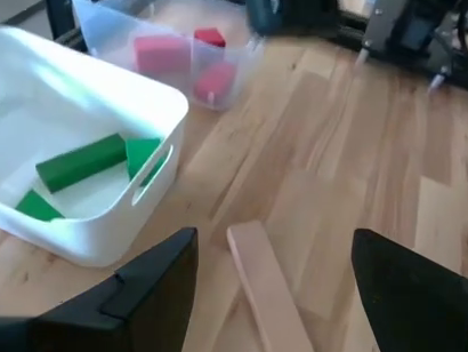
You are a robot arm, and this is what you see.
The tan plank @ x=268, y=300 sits 17 centimetres from the gripper's fingertips.
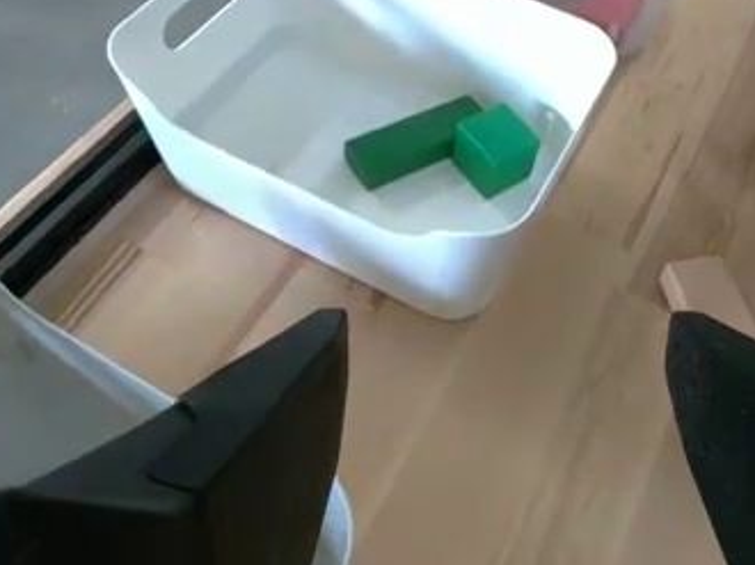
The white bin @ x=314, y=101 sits 32 centimetres from the gripper's fingertips.
